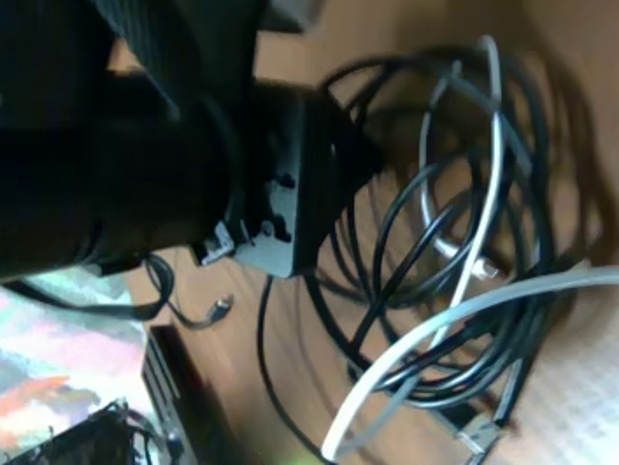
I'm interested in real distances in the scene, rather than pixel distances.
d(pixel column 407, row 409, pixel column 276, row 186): 13.2 cm.
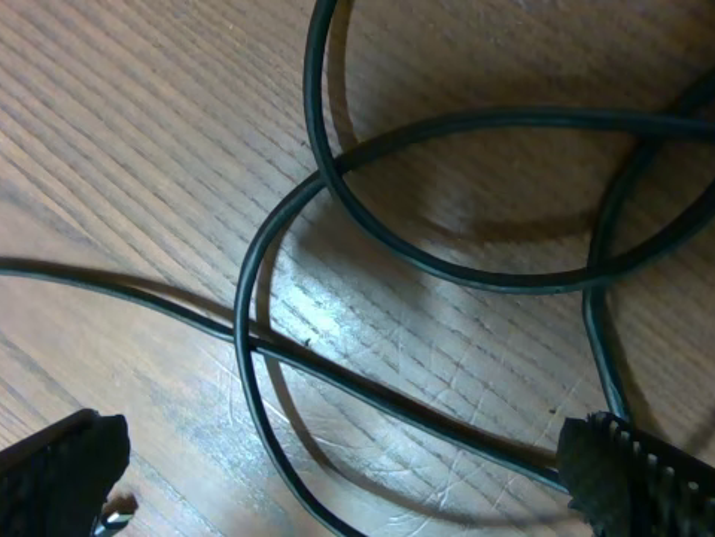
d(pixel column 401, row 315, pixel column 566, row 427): 5.6 cm.
